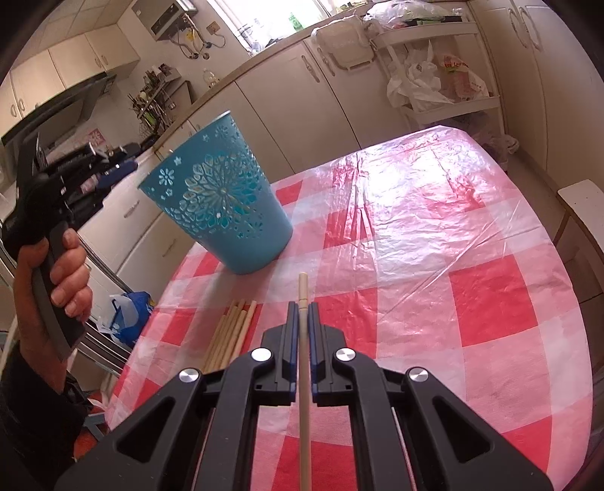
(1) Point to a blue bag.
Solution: column 128, row 313
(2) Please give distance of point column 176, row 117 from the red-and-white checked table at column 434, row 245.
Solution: 192.6 cm
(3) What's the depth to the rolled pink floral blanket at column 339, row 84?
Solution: I'd need a view that shows the rolled pink floral blanket, and this one doesn't.
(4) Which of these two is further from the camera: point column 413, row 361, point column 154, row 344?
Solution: point column 154, row 344
